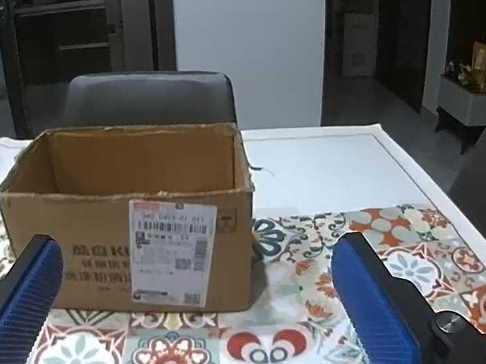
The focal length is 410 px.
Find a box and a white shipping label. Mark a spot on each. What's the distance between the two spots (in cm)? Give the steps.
Box: at (147, 212), depth ≈ 34.4 cm
White shipping label: at (173, 236), depth ≈ 35.4 cm
Offset across the image ≈ 3.2 cm
Depth offset = 35.4 − 34.4 = 1.0 cm
Total distance = √(offset across the image² + depth offset²) = √(3.2² + 1.0²) = 3.4 cm
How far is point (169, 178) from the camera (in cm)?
49.5
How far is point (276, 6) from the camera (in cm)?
151.8
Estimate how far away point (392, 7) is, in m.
3.130
